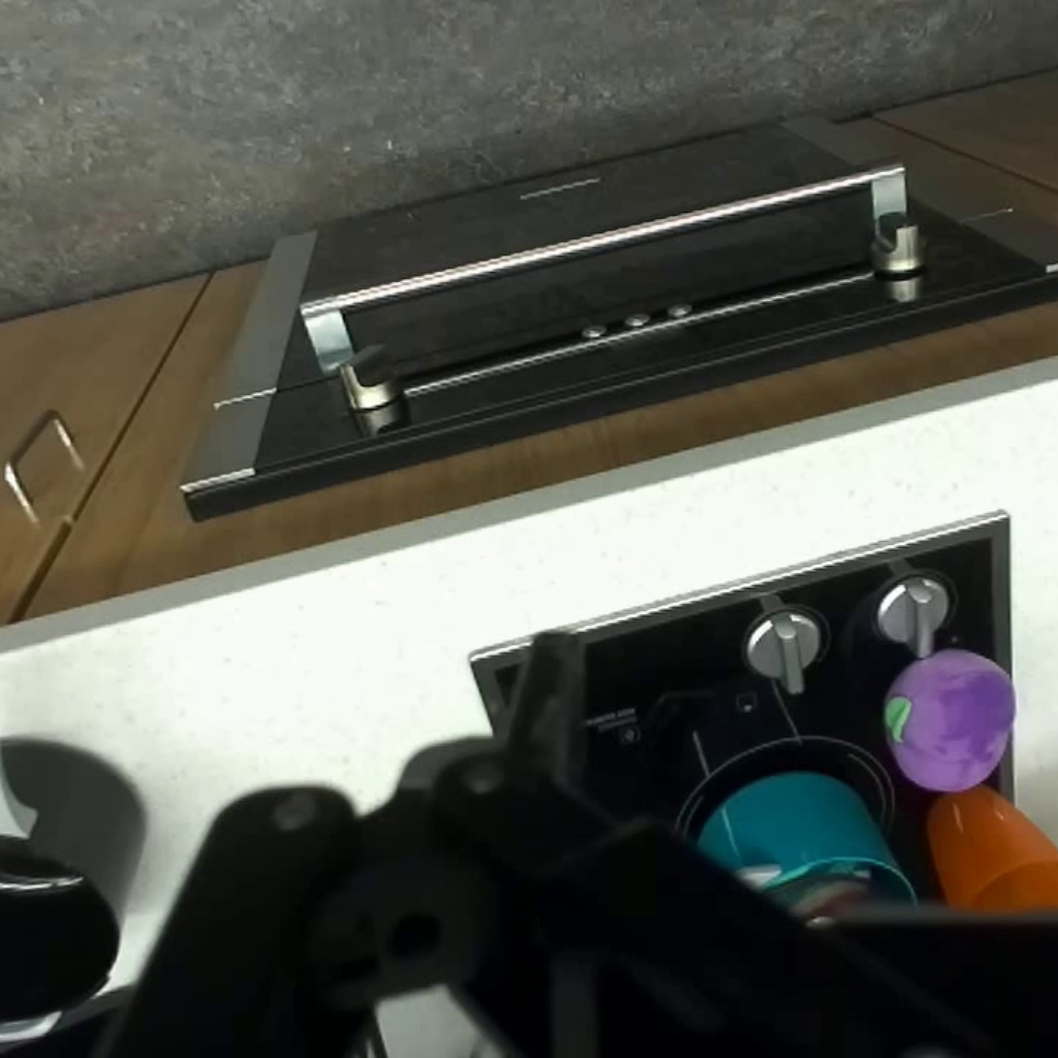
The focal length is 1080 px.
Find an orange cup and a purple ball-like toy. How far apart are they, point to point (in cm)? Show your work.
Orange cup: pixel (1005, 872), depth ~ 59.7 cm
Purple ball-like toy: pixel (954, 692), depth ~ 56.4 cm
Difference in the image plane ~ 11.1 cm
Depth difference = 59.7 - 56.4 = 3.3 cm
Total distance = sqrt(difference in the image plane**2 + depth difference**2) = sqrt(11.1**2 + 3.3**2) = 11.6 cm
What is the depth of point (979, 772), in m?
0.58
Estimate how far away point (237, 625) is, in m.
0.53
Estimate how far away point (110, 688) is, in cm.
53.6
